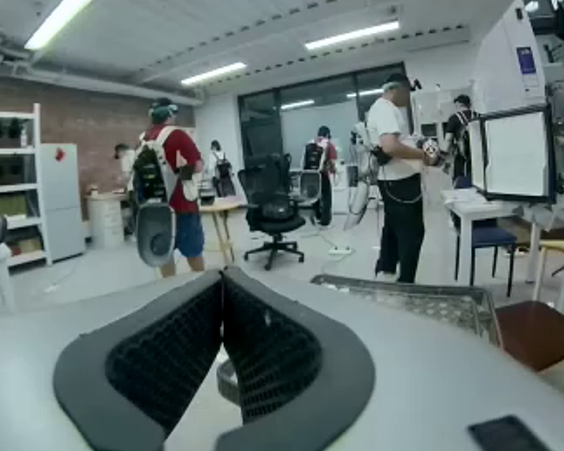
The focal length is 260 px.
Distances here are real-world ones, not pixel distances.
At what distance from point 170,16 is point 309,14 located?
1687 mm

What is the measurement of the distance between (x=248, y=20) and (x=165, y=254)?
9.452ft

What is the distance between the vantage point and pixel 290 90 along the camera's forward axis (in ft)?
15.578

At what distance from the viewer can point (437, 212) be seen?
3758 mm

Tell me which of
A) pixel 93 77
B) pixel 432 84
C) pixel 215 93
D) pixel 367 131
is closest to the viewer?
pixel 367 131

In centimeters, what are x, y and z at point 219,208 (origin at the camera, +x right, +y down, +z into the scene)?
(-56.5, -13.8, 238.0)

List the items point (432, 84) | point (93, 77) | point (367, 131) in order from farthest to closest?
point (432, 84) → point (93, 77) → point (367, 131)

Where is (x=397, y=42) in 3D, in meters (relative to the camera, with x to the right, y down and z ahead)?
(2.109, -2.867, 3.706)

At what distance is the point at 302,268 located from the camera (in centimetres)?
272.8

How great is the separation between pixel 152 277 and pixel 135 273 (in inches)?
9.12

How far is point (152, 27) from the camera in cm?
229.5

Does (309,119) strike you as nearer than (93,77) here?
No

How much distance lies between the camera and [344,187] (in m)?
4.574

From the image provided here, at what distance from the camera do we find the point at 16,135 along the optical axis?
1922 mm

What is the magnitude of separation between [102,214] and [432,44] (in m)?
5.846

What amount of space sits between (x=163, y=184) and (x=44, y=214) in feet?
7.051

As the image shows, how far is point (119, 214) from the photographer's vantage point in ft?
11.673

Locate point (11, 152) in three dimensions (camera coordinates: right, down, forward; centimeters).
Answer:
(-292.4, -58.5, 187.9)

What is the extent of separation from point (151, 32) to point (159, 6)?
24.08 inches

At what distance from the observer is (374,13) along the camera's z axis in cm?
272.1

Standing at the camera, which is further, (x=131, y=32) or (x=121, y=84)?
(x=121, y=84)

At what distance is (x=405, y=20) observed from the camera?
116.38 inches

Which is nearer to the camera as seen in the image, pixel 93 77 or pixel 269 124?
pixel 93 77
